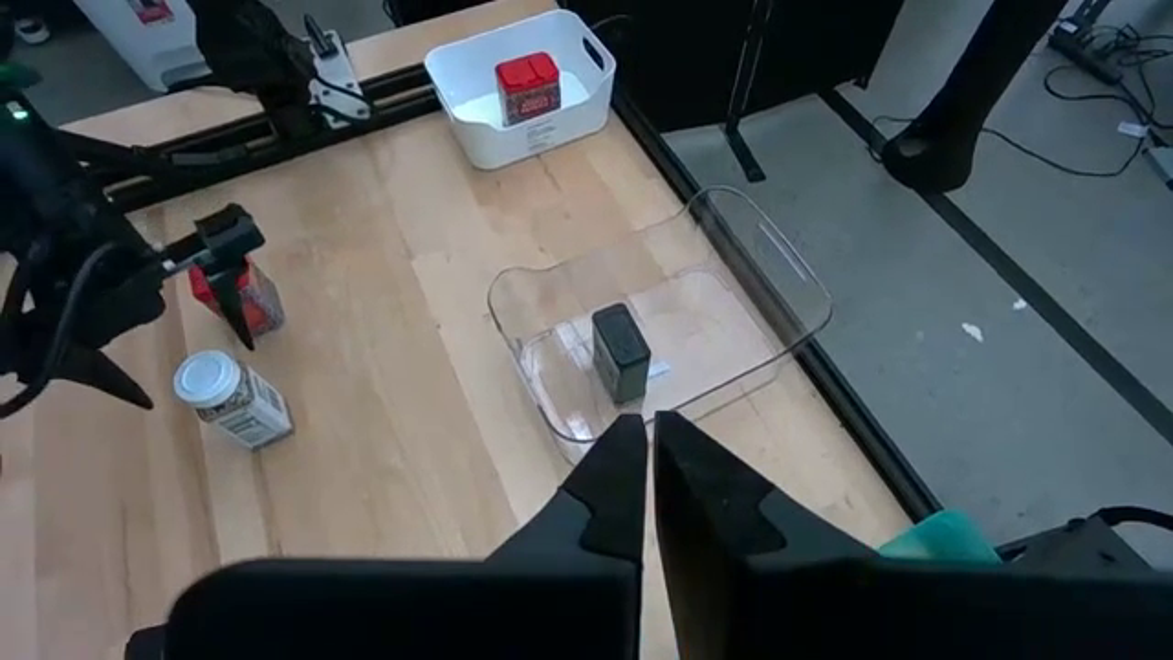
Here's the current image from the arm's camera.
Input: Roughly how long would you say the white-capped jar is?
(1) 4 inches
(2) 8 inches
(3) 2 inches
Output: 1
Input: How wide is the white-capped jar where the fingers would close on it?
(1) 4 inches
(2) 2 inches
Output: 2
